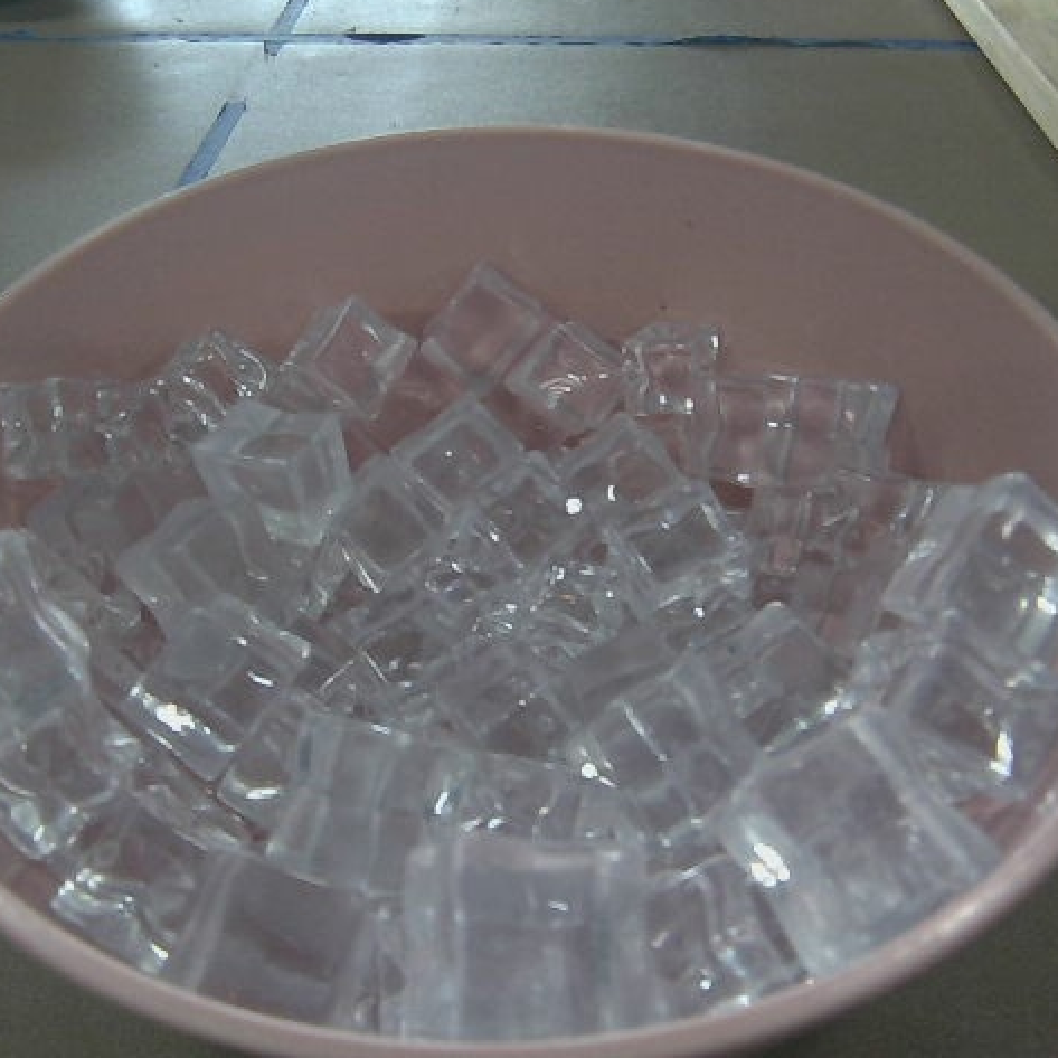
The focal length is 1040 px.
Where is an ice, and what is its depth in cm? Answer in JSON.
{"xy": [837, 828], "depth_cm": 13.2}
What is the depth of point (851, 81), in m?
0.466
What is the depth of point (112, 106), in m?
0.479
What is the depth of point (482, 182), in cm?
24.0
